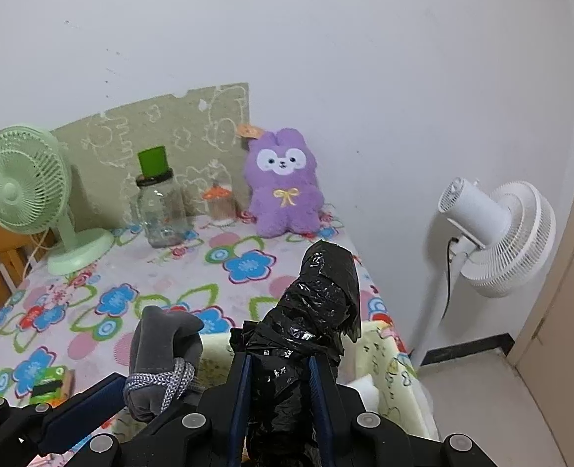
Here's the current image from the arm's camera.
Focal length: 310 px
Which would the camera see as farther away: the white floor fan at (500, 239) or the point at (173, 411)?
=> white floor fan at (500, 239)
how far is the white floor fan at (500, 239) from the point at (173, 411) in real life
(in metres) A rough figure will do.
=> 0.67
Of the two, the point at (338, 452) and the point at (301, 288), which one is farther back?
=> point at (301, 288)
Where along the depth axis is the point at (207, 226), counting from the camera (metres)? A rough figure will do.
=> 0.61
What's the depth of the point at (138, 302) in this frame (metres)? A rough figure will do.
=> 0.41
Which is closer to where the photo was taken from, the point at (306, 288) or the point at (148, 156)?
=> point at (306, 288)
